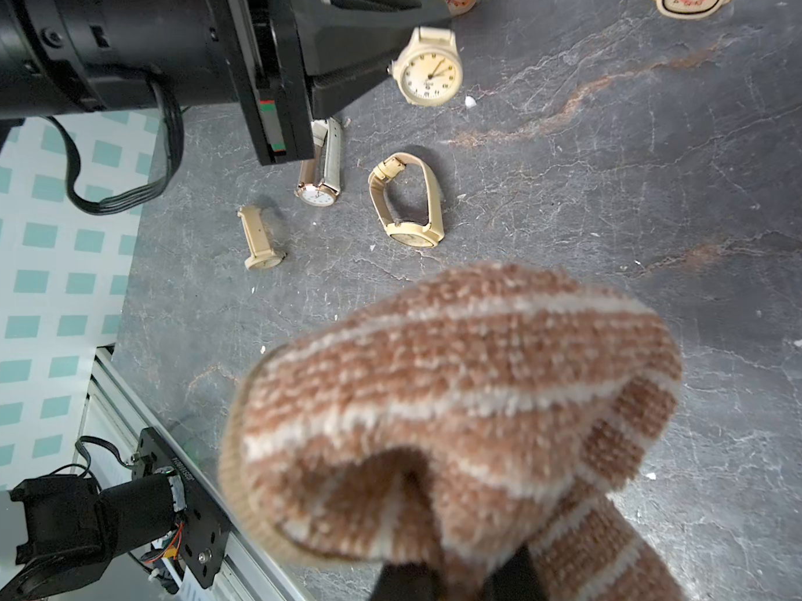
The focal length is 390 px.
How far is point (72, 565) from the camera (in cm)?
32.7
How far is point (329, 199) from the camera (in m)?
0.34
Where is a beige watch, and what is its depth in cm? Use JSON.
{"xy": [424, 69], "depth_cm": 18.3}
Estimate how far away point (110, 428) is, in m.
0.55
